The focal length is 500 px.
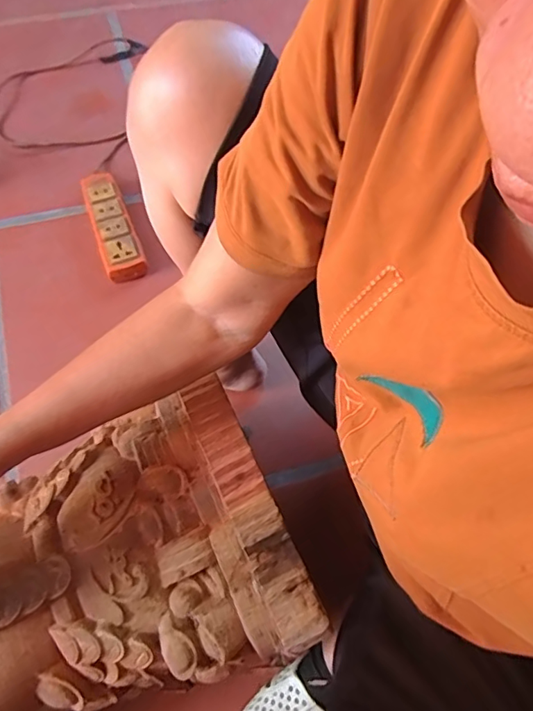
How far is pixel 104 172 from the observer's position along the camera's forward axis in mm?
823

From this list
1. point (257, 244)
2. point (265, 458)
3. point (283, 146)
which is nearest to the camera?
point (283, 146)

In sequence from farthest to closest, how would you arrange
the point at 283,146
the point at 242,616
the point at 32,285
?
the point at 32,285, the point at 242,616, the point at 283,146

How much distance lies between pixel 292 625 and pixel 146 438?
208mm

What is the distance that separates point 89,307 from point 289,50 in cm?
57.3

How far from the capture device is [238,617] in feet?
1.391

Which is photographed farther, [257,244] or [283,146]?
[257,244]

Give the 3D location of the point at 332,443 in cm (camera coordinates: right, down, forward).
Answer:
(9.1, 12.1, 69.1)

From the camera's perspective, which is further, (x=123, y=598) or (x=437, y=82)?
(x=123, y=598)

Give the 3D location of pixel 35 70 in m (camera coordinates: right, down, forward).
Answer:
(-0.451, -0.555, 0.976)

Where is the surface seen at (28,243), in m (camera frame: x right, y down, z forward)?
(-0.378, -0.178, 0.798)

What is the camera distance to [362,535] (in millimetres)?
616

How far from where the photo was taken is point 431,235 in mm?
237

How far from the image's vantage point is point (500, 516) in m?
0.233

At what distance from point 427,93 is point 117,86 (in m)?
0.903

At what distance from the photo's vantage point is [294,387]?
0.712 metres

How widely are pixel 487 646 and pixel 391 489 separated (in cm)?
12.2

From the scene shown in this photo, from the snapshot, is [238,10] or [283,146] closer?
[283,146]

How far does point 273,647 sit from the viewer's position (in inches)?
16.54

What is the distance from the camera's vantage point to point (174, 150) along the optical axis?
13.55 inches

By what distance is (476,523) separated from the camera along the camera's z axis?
0.805 ft

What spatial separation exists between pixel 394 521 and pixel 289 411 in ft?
1.318

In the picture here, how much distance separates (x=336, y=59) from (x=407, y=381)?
0.159 meters
